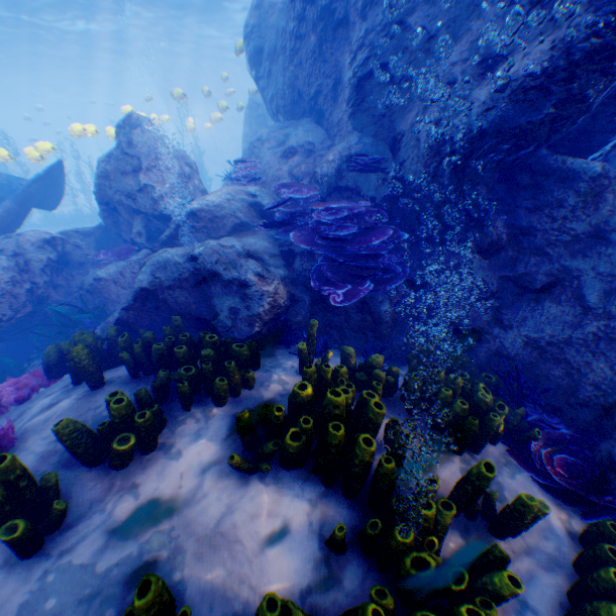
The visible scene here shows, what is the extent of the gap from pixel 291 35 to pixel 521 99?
23.6 ft

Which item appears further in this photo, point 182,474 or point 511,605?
point 182,474

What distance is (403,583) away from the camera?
207 cm

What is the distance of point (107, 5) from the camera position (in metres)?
20.0

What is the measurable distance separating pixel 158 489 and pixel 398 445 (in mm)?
2103

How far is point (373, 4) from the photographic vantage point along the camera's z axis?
5880 millimetres

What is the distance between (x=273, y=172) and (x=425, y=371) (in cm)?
739

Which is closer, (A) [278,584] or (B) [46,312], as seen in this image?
(A) [278,584]

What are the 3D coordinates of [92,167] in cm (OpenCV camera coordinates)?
(-1559, -1019, 2326)

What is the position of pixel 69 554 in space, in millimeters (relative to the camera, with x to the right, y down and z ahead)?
(-1746, 1803, 2378)

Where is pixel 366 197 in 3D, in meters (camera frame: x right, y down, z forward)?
(1.18, -2.25, 6.55)

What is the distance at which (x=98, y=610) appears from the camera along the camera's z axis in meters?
2.10

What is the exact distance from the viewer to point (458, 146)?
406cm

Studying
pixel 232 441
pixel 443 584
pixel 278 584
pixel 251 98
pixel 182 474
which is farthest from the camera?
pixel 251 98

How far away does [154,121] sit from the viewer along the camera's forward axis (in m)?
16.4

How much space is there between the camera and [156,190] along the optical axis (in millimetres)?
8111

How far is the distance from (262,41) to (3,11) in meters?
22.6

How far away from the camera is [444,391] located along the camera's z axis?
134 inches

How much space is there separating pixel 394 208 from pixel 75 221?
2643 cm

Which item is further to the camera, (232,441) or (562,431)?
(562,431)

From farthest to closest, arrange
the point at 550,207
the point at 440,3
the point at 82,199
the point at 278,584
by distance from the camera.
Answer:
the point at 82,199, the point at 440,3, the point at 550,207, the point at 278,584

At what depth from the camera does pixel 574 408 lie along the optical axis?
13.3 ft

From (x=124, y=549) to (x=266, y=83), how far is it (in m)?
11.7
